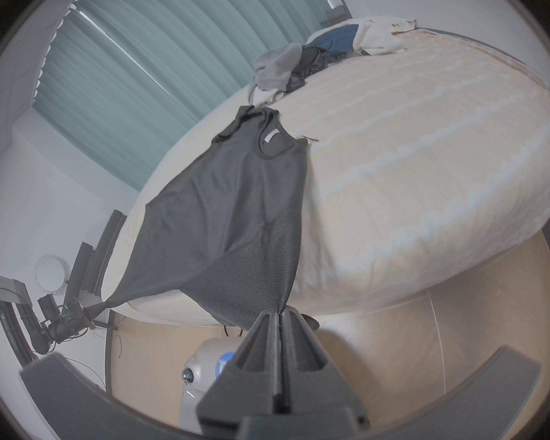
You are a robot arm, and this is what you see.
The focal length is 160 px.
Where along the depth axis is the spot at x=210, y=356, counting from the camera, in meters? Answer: It's roughly 0.302 m from the lens.
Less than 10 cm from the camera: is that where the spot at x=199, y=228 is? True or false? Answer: false
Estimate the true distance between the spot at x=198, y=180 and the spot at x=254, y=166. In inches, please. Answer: Roughly 6.9 in in a straight line.
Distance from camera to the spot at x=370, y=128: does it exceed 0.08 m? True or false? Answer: true
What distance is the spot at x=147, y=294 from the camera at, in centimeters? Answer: That's 25.9 cm.
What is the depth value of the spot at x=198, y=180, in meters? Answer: Around 0.356 m.
